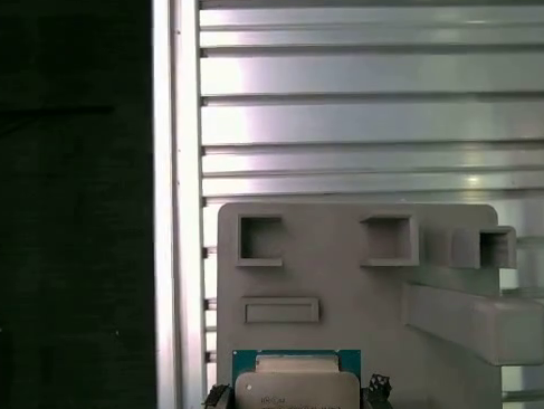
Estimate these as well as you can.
From the camera's viewpoint, the closer of the spot at (476, 396) and the spot at (91, 349) is the spot at (476, 396).
In camera coordinates, the spot at (145, 241) has a depth of one thousand one hundred sixty-four millimetres.
In camera coordinates, the spot at (409, 335) has a depth of three hundred thirty-two millimetres.
The spot at (8, 335) has a depth from the camera of one thousand one hundred twenty-seven millimetres.
The vector from the spot at (8, 335) to the spot at (145, 241) has a length of four hundred thirty-five millimetres.
The spot at (187, 113) has a depth from the camera of three hundred fifty-three millimetres.
From the viewpoint of this photo, the spot at (499, 110) is three hundred sixty-one millimetres away.
The distance separating the spot at (499, 110) and the spot at (91, 349) is roughly one thousand one hundred five millimetres.
